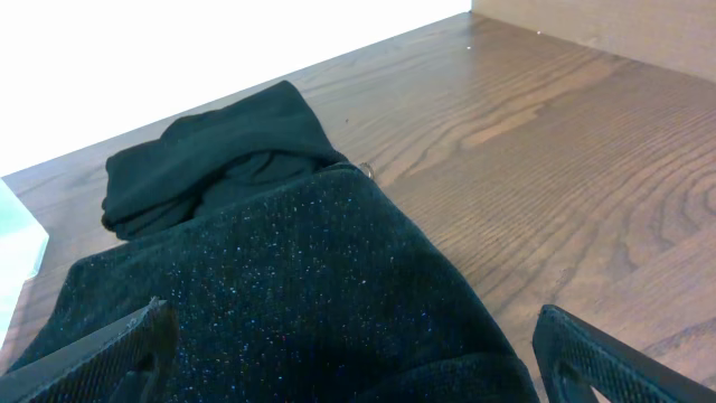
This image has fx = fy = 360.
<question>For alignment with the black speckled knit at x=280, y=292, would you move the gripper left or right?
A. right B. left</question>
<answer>B</answer>
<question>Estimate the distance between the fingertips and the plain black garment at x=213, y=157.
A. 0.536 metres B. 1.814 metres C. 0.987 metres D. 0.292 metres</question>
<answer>D</answer>
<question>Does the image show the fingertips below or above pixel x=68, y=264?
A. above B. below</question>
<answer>B</answer>
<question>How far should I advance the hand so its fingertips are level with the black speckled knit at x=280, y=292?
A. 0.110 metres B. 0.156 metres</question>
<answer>A</answer>
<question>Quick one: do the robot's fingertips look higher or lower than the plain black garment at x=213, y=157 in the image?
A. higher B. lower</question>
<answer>B</answer>
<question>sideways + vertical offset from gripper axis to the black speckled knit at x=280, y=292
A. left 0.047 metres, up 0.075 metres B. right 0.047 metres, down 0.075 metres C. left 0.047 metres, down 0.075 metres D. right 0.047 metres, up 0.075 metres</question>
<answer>C</answer>
